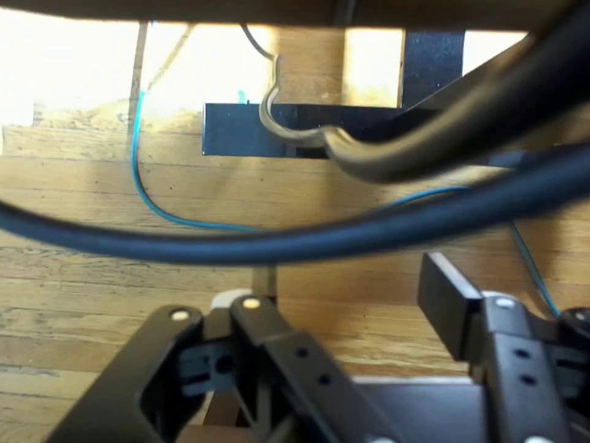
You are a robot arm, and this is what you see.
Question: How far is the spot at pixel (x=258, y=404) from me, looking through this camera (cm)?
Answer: 10.7cm

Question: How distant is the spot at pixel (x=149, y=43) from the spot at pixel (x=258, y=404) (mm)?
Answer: 751mm

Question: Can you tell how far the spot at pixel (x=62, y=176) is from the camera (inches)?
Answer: 29.7in

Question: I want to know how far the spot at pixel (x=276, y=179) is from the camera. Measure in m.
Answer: 0.753m

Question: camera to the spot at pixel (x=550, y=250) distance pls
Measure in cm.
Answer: 76.6cm

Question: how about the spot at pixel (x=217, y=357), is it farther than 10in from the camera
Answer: No

